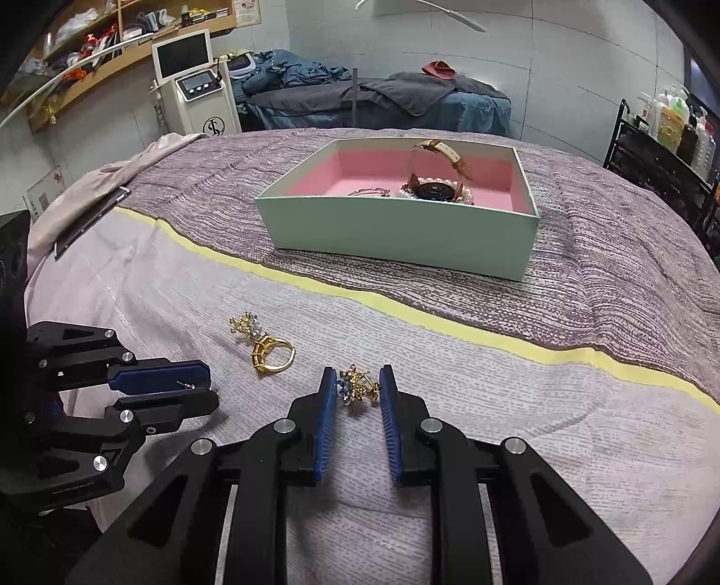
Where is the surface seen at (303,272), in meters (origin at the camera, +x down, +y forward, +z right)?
(-0.022, 0.195, -0.040)

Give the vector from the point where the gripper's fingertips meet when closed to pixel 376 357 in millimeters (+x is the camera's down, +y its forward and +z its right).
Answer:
(-9, 8, 7)

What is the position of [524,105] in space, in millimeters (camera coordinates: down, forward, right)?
(-911, 852, 758)

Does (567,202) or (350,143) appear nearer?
(567,202)

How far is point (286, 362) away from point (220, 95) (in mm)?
1590

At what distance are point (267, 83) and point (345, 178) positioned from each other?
5.871ft

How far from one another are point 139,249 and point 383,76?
181.2 centimetres

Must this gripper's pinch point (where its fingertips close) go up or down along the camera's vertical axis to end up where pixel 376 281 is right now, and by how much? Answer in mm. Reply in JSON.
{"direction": "up", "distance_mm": 50}

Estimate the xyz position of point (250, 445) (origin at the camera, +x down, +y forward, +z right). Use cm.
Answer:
(4.0, 6.6, -3.1)

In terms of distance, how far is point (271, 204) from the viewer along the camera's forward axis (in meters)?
0.186

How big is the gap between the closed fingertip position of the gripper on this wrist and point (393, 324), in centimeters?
3.8

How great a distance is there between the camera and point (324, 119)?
97.5 cm

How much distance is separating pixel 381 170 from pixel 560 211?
0.642 ft

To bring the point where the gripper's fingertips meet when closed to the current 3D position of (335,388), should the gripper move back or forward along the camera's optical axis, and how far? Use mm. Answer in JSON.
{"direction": "back", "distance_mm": 20}

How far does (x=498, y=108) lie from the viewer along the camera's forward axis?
0.746 metres

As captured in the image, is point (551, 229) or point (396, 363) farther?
point (551, 229)

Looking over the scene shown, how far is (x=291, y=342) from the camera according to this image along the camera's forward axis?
152mm

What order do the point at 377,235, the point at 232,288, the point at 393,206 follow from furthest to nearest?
the point at 232,288 > the point at 377,235 > the point at 393,206

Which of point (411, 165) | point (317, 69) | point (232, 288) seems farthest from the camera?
point (317, 69)

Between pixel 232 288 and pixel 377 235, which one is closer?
pixel 377 235

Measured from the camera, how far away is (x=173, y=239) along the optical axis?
0.260 meters

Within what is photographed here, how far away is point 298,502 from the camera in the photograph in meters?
0.087

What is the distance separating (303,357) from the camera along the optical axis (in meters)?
0.144

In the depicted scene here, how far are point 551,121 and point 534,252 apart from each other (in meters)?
1.234

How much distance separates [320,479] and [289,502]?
4.3 centimetres

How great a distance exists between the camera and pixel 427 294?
0.531 ft

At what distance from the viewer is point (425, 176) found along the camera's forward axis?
26.4 cm
